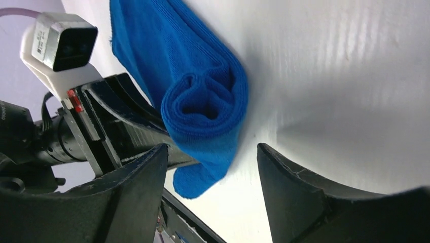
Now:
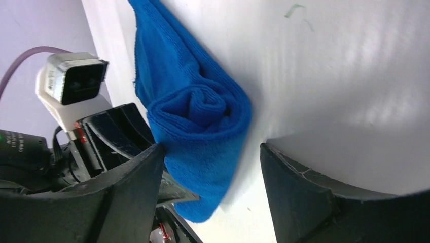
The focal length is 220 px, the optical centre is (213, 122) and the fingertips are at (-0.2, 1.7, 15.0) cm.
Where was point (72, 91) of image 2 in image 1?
[65, 57]
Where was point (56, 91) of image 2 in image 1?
[47, 56]
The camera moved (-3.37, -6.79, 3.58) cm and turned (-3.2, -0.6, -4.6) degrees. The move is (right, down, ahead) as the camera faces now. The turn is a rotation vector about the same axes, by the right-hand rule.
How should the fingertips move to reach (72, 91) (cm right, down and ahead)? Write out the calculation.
Match in image 1: (65, 57)
Lens distortion: small
Corrected for the turn = (65, 57) rotated by (3.2, 0.6, 4.6) degrees = (72, 32)
Shift in y = 32 − 91 = -59 px
Pixels from centre = 32 − 122 = -90 px
Depth = (focal length × move down − pixels from centre × move ahead) ÷ shift = (220 × (-6.79) − (-90) × 3.58) ÷ (-59) = (-1493.8 − (-322.2)) ÷ (-59) = -1171.6 ÷ (-59) = 19.9 cm
Right of the camera = (x − centre x) × depth ÷ focal length = (72 − 213) × 19.9 ÷ 220 = -12.8 cm
Down from the camera = (y − centre y) × depth ÷ focal length = (91 − 122) × 19.9 ÷ 220 = -2.8 cm
Offset = (right, down, depth) − fingertips = (-12.8, -2.8, 19.9) − (-0.2, 1.7, 15.0) = (-12.6, -4.5, 4.9) cm
Between the fingers? no
